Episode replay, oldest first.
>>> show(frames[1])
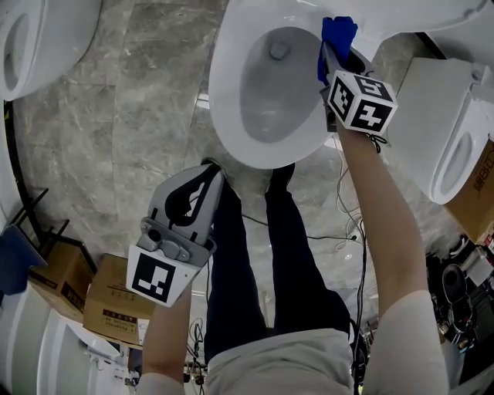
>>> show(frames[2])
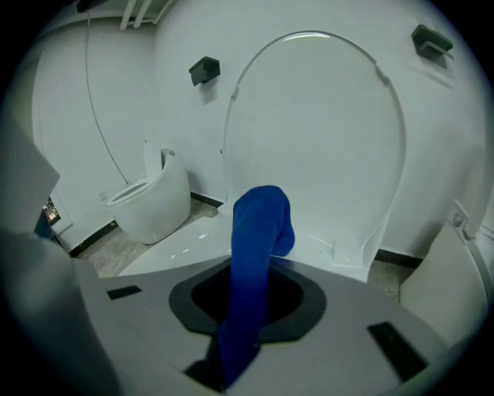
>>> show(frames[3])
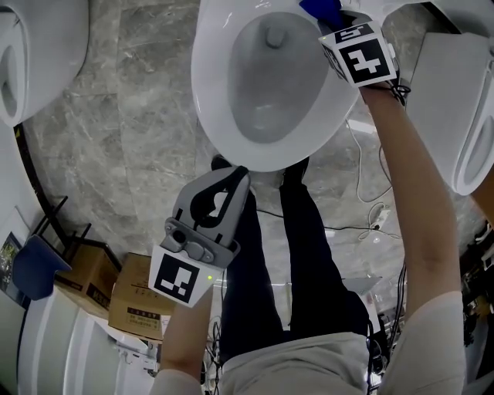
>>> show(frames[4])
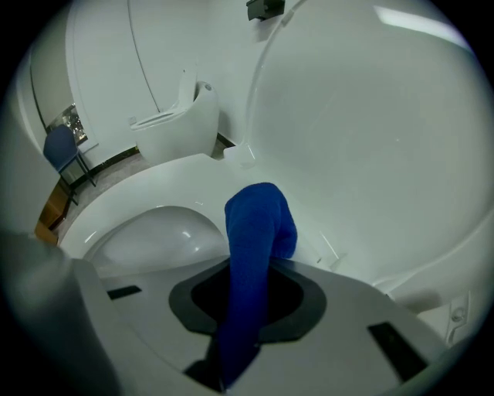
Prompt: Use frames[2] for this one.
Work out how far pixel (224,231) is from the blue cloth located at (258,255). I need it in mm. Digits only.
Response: 157

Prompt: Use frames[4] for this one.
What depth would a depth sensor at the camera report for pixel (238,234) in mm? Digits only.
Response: 83

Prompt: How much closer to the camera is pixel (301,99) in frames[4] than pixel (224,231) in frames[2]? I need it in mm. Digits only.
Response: 105

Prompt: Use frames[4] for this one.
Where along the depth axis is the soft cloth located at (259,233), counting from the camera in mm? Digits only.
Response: 83

